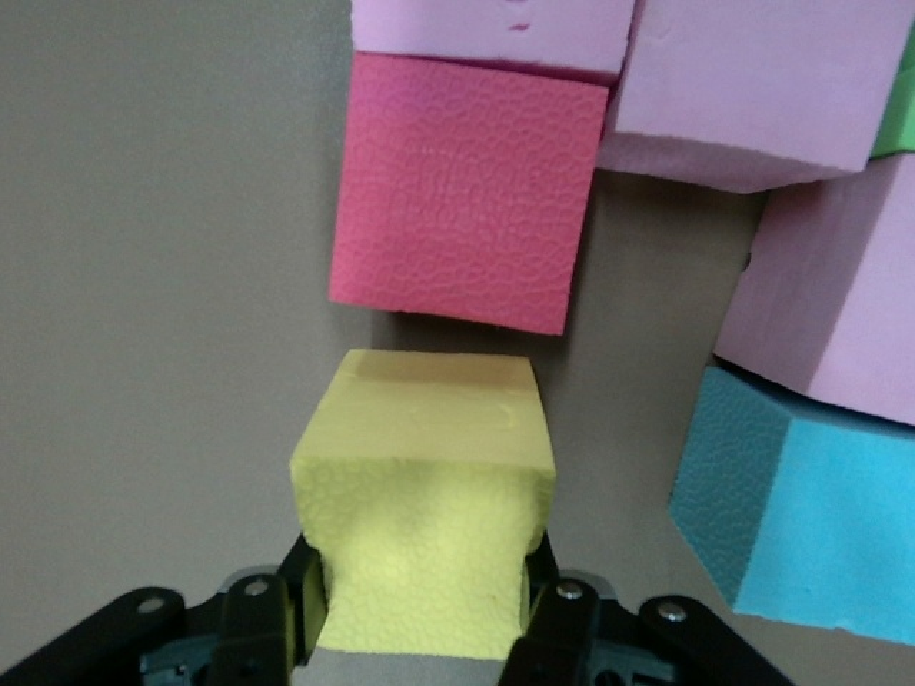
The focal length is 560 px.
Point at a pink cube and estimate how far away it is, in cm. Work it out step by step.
Location: (574, 39)
Opposite edges: (355, 42), (626, 42)
Span in pixels = 626 - 355 = 271 px
Real span ≈ 6.1 cm
Distance = focal length × real span / span in pixels = 560 × 6.1 / 271 = 12.6 cm
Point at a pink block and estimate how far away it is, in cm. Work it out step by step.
Location: (468, 160)
Opposite edges: (445, 315), (481, 69)
Span in pixels = √((481 - 445)² + (315 - 69)²) = 249 px
Real span ≈ 5.7 cm
Distance = focal length × real span / span in pixels = 560 × 5.7 / 249 = 12.8 cm
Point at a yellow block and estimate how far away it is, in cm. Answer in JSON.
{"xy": [423, 472], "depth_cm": 12.7}
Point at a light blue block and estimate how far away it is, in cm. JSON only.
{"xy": [792, 503], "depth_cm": 14.6}
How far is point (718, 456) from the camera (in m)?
0.177
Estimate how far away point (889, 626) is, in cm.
15.1
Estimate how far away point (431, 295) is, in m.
0.137
